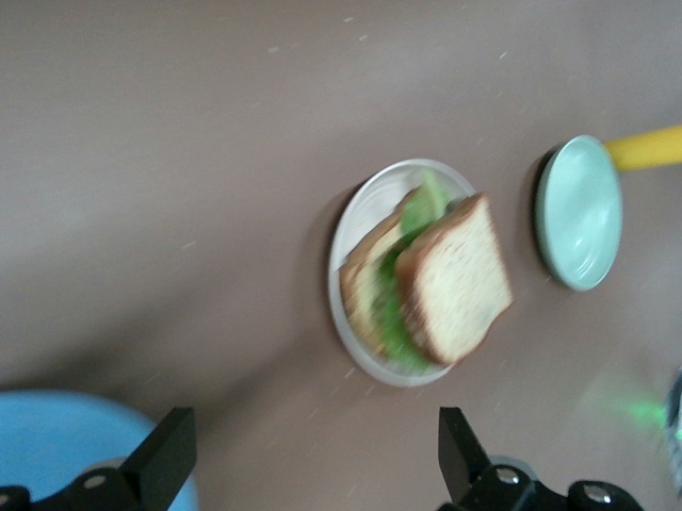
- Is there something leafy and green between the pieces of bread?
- Yes, there is a green, leafy filling between them.
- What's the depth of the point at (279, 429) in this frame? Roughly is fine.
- about 13 inches
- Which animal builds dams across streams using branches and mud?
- Beavers build dams from branches and mud.
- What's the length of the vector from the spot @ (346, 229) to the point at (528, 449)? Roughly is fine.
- about 15 inches
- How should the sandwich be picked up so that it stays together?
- Grip it gently across both pieces of bread so the filling doesn't slip out.
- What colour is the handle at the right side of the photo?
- The handle is yellow.
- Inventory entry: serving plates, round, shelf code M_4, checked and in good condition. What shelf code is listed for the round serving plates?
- The shelf code listed is M_4.
